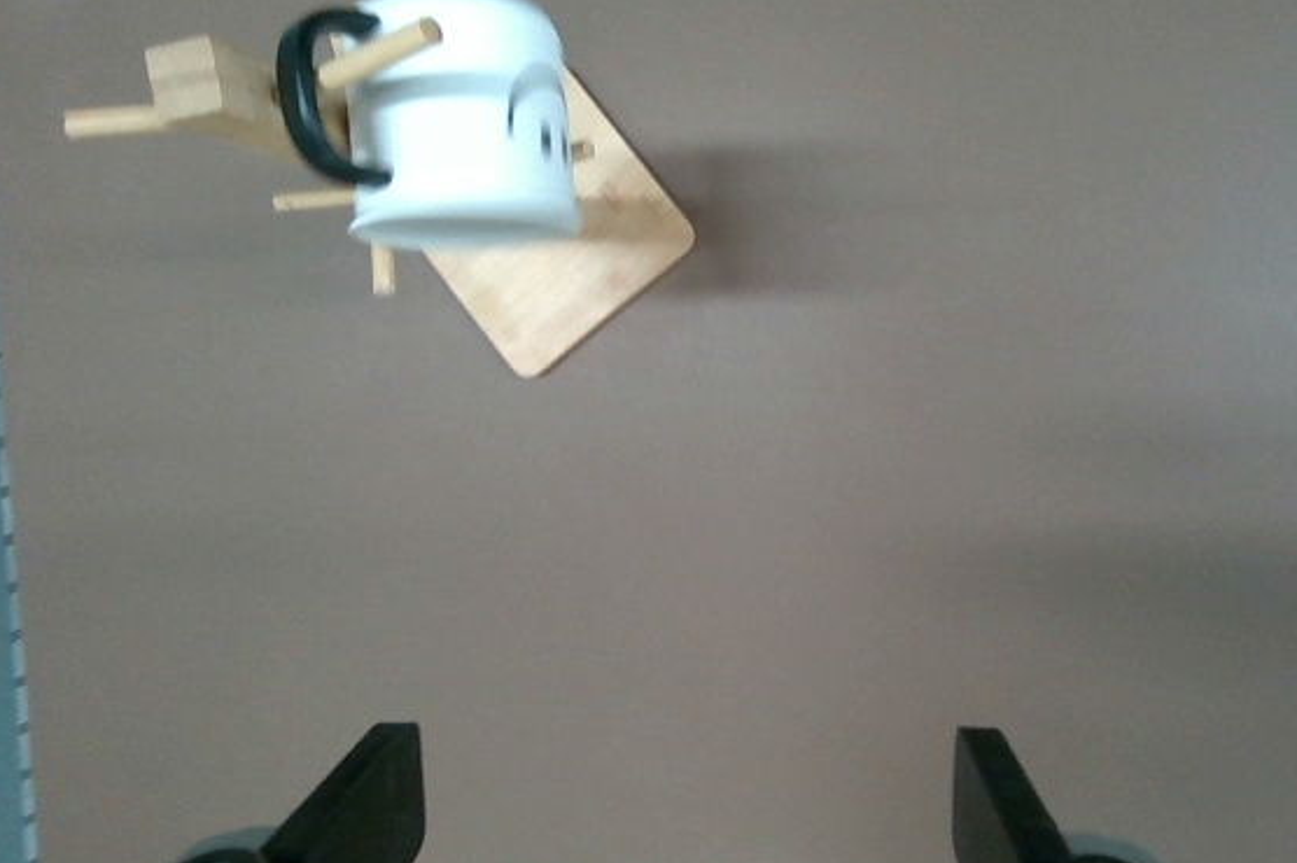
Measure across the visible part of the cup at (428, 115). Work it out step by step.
Real size: about 10.4 cm
Endpoints: (287, 131), (566, 101)
Size in the image = sqrt((566 - 287)^2 + (131 - 101)^2) = 281 px
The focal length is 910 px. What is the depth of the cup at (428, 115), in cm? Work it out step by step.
Distance from the camera = focal length * real size / size in the image = 910 * 10.4 / 281 = 33.7 cm
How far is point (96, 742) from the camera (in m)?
0.72
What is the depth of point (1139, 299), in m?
0.58
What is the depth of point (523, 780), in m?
0.67
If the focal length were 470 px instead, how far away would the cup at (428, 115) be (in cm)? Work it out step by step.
Distance from the camera = focal length * real size / size in the image = 470 * 10.4 / 281 = 17.4 cm
